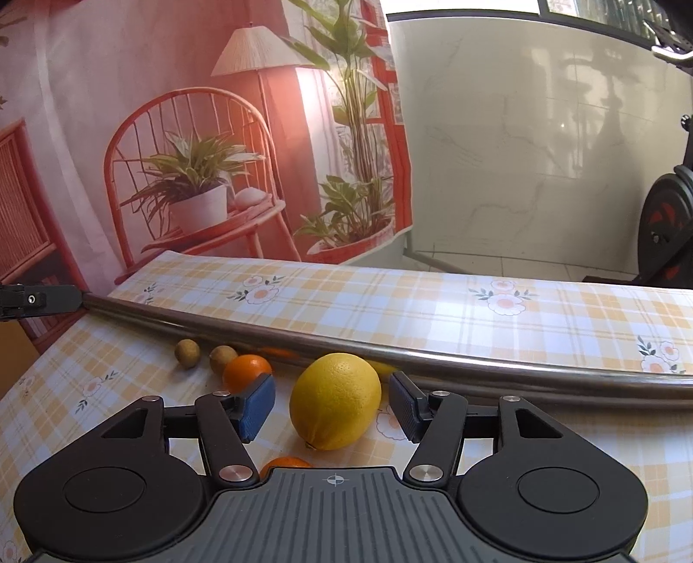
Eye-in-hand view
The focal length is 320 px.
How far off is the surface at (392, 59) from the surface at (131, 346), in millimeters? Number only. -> 1054
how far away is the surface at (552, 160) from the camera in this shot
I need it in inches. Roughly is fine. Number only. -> 36
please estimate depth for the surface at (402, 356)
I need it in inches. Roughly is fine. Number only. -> 9
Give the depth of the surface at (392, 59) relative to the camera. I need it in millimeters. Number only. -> 809
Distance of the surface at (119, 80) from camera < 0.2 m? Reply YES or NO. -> NO
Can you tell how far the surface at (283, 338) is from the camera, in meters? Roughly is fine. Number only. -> 0.26
